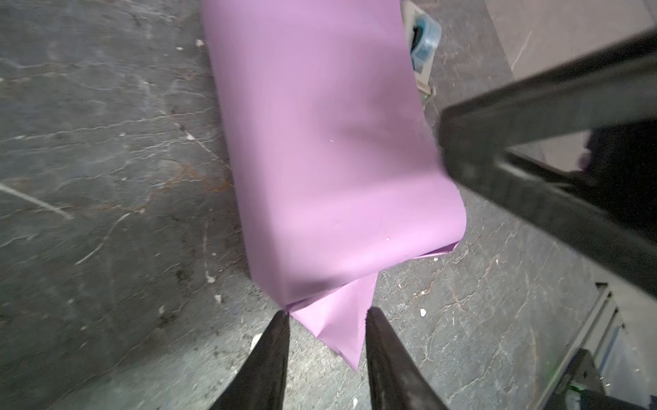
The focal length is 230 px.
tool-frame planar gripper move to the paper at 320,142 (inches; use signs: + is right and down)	[-0.1, -2.2]
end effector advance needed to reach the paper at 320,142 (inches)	2.3
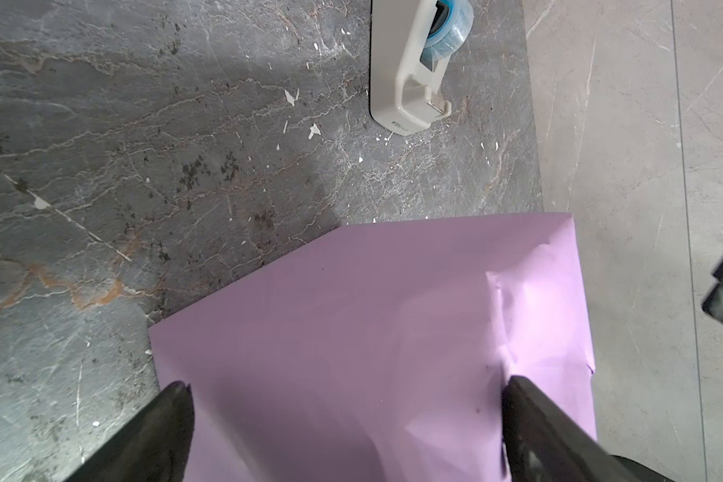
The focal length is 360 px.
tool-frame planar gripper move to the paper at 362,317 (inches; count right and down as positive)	[+0.2, -0.6]
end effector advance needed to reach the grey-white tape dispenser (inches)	8.2
